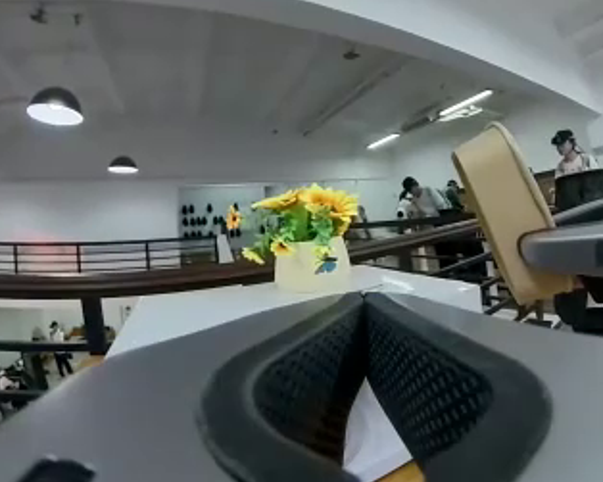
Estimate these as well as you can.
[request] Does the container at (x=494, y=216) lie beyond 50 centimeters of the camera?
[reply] No.
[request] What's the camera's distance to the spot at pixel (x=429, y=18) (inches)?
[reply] Approx. 52.0 inches.
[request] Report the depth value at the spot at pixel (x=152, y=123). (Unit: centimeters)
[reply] Approx. 518.0 centimeters.
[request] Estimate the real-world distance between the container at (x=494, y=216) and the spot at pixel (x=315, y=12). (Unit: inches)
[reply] Approx. 55.1 inches.
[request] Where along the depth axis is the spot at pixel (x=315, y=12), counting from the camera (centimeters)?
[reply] Approx. 110.2 centimeters.
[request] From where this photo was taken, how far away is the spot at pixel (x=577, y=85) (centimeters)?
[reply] Approx. 229.4 centimeters.
